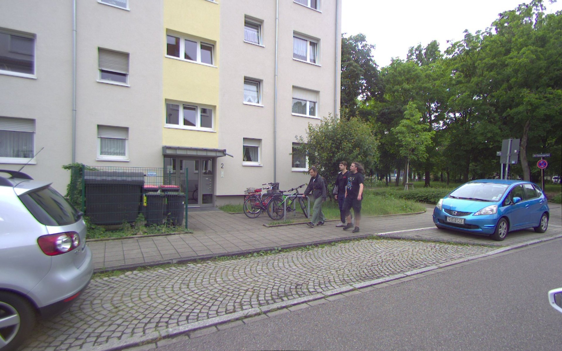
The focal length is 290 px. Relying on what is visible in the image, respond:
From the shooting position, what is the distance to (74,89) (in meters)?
10.1

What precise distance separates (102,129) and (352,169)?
9.19 meters

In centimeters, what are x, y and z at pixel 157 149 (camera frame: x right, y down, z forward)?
(-499, -106, 1145)

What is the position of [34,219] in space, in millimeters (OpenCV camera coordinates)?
(-2352, 380, 2727)

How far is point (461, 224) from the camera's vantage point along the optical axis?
7632mm

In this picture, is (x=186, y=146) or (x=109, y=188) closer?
(x=109, y=188)

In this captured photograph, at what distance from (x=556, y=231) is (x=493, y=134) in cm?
1713

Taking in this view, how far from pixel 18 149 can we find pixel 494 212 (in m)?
14.6

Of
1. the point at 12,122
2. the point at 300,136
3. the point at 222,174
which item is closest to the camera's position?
the point at 12,122

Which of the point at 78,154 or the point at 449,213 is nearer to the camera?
the point at 449,213

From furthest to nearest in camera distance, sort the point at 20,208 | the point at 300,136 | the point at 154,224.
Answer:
1. the point at 300,136
2. the point at 154,224
3. the point at 20,208

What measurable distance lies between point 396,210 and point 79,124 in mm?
12124

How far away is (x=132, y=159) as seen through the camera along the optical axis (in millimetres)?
11039

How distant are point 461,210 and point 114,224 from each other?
9.21 meters

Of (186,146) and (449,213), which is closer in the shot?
(449,213)

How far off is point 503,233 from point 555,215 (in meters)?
6.42

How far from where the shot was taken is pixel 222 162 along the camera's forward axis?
1285cm

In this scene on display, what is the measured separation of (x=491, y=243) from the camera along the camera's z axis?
690 cm

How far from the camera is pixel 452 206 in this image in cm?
783

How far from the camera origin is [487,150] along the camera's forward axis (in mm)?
27842

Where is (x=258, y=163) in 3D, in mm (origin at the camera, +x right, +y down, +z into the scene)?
(-1159, -652, 13734)

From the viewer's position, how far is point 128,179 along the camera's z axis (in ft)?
22.0

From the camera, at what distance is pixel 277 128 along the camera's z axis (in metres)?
14.3
